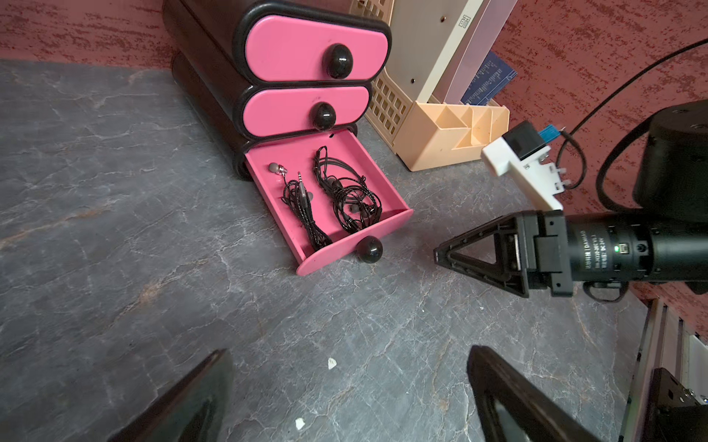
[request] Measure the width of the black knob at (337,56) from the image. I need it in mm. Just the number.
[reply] 28
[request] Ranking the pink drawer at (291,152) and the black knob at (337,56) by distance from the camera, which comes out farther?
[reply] pink drawer
